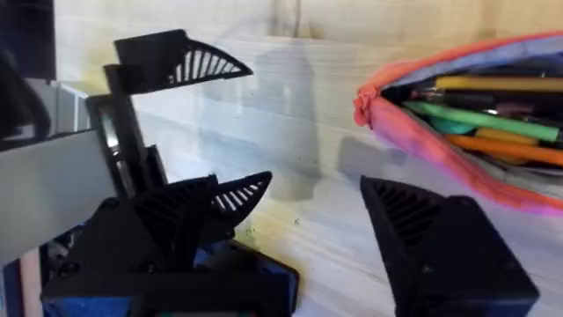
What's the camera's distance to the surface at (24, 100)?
About 0.232 m.
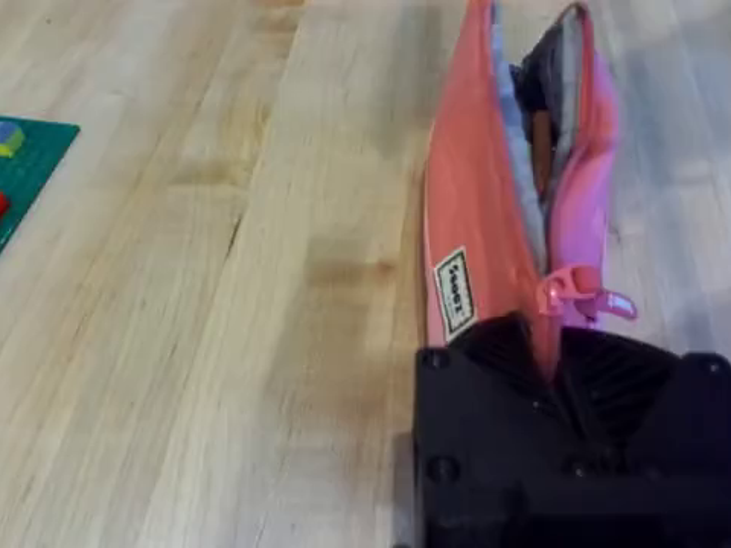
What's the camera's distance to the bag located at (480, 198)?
About 0.206 m.
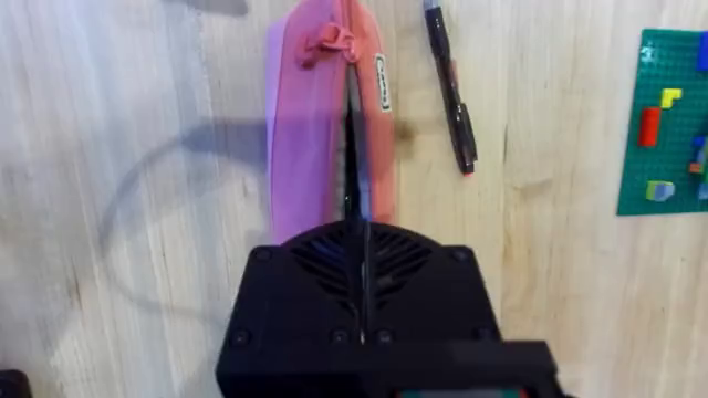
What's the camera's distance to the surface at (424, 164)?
About 0.324 m.
